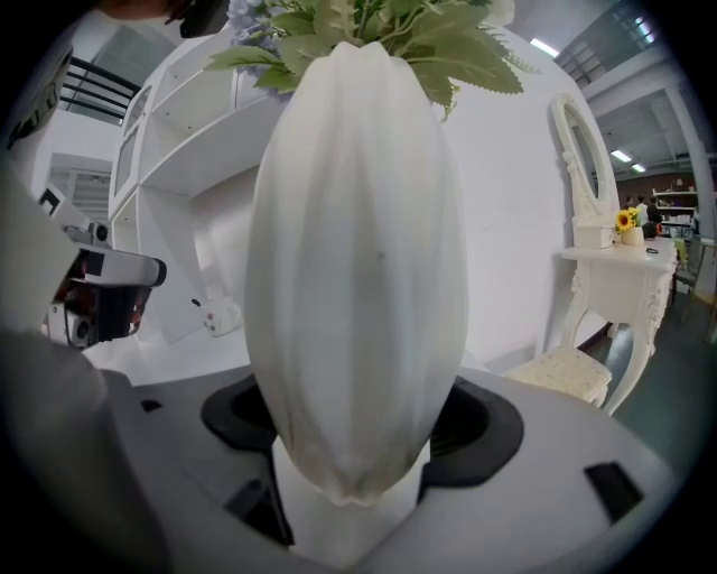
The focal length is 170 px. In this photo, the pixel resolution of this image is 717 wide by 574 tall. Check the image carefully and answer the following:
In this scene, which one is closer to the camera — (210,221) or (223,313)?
(223,313)

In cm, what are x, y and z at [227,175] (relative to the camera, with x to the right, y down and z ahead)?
(-48.2, -39.7, 46.8)

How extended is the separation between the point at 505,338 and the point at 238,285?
3.671ft

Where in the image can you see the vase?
(355, 269)

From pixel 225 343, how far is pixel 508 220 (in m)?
0.945

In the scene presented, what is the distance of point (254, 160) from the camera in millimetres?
449

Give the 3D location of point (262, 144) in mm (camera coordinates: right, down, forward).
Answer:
(-286, -413, 379)

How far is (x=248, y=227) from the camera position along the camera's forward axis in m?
0.546

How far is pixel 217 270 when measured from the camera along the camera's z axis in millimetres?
582

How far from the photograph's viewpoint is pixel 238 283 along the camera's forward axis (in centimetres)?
58.7

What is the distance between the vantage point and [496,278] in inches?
20.47

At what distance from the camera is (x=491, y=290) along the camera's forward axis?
20.85 inches

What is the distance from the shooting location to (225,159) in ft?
1.256

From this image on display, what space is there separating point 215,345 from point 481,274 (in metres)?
0.821

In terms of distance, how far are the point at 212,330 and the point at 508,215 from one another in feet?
3.264

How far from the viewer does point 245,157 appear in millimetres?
412

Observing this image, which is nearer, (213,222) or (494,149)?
(494,149)
